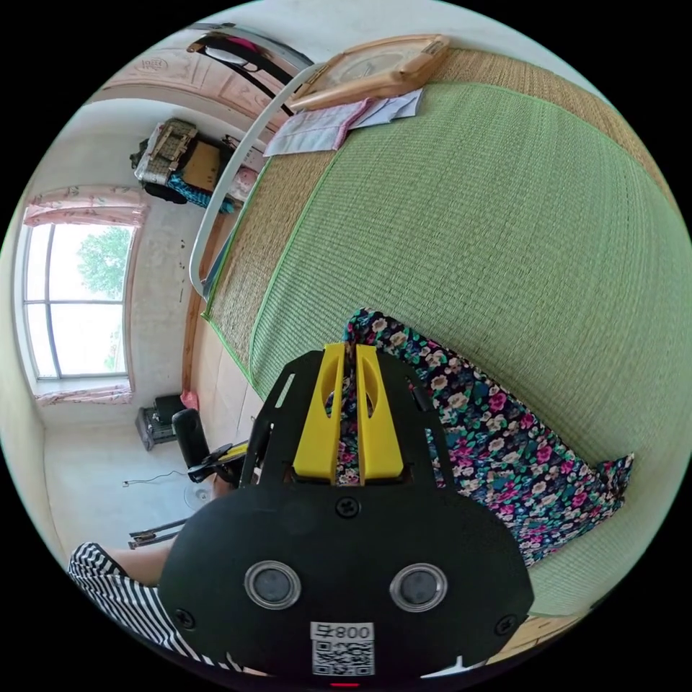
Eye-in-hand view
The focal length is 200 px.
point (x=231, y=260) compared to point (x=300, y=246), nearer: point (x=300, y=246)
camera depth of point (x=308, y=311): 45.9 centimetres
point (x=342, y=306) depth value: 41.1 centimetres
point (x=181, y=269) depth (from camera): 229.4 centimetres
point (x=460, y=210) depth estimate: 26.9 centimetres
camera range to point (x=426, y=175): 29.0 centimetres
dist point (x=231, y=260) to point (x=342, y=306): 60.3 centimetres
